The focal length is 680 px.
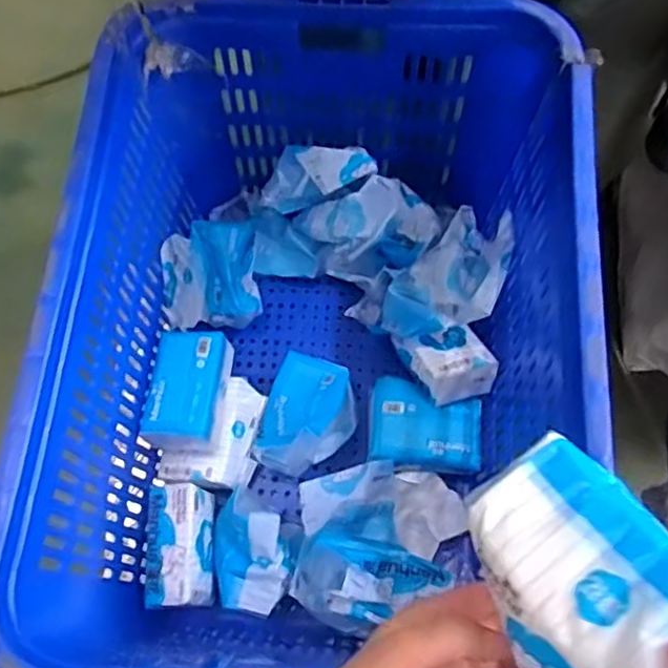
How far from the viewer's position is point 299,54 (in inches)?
30.18

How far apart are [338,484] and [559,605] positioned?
1.501ft

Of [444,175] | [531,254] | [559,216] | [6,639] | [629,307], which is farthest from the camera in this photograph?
[629,307]

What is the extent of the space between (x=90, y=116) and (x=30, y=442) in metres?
0.317

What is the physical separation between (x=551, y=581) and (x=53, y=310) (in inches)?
18.11

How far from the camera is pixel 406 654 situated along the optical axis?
313mm

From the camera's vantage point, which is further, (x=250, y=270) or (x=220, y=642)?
(x=250, y=270)

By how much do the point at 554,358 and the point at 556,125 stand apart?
0.776 feet

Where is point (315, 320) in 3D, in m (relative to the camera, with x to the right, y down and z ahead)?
(-0.025, -0.017, 0.911)

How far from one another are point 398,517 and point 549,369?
26.8cm

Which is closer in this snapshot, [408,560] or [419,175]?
[408,560]

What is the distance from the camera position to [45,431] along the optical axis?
0.559 metres

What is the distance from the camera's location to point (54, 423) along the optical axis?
1.869 ft

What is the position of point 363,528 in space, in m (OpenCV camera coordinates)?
(0.034, 0.223, 0.774)

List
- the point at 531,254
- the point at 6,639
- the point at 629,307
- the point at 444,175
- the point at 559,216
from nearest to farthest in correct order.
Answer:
the point at 6,639, the point at 559,216, the point at 531,254, the point at 444,175, the point at 629,307

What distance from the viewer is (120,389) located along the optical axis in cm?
72.3

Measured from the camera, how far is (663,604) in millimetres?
266

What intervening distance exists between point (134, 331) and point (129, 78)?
0.880 feet

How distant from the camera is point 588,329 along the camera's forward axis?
0.570 m

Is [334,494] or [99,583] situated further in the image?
[334,494]

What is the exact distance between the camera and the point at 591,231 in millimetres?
602

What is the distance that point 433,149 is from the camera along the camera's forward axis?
876mm

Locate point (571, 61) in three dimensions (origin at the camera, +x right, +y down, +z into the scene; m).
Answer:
(0.231, -0.264, 0.674)
